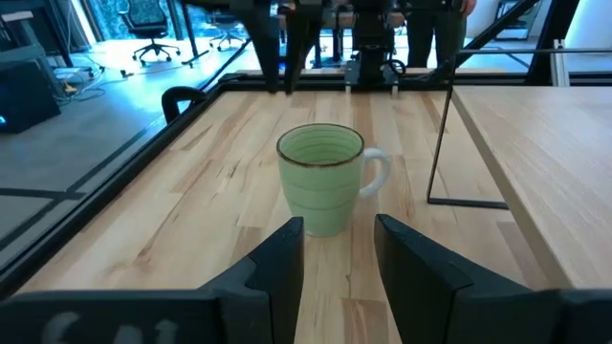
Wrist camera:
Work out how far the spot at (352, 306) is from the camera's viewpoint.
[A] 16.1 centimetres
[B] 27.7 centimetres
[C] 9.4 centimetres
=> [B]
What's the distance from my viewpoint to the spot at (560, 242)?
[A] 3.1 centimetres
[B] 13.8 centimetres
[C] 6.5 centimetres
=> [B]
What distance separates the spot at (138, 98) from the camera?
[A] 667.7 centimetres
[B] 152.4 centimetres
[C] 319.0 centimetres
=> [C]
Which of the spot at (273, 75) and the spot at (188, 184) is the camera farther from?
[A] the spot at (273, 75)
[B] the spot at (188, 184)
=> [B]
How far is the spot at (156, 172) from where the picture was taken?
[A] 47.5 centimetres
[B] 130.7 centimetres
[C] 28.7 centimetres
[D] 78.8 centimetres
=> [A]
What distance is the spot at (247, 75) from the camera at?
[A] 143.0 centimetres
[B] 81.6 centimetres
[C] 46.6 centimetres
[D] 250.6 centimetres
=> [B]
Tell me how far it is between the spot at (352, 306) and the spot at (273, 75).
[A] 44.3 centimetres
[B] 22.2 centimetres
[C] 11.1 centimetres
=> [B]
